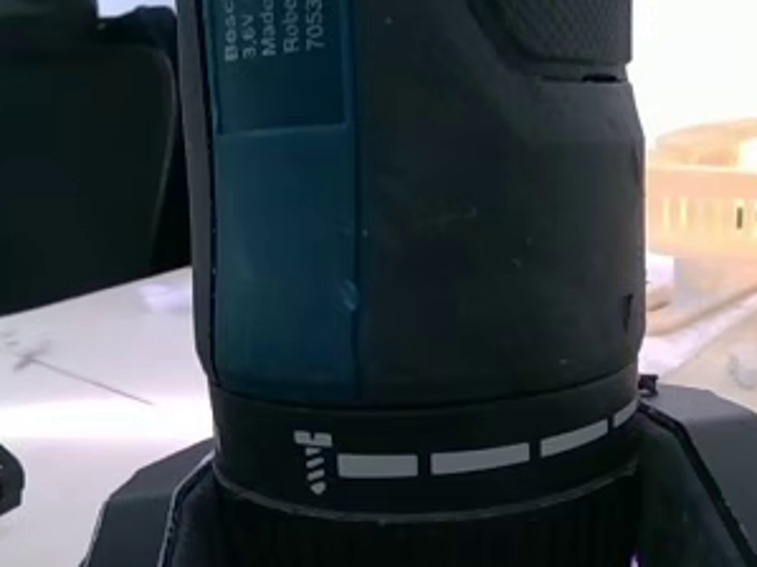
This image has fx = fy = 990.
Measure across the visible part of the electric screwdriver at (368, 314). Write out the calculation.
True size ~ 3.5 cm
Edge pixels: (199, 320), (644, 306)
Apparent size = sqrt((644 - 199)**2 + (320 - 306)**2) = 445 px
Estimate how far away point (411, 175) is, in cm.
6.8
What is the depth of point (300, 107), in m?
0.069
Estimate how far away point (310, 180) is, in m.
0.070
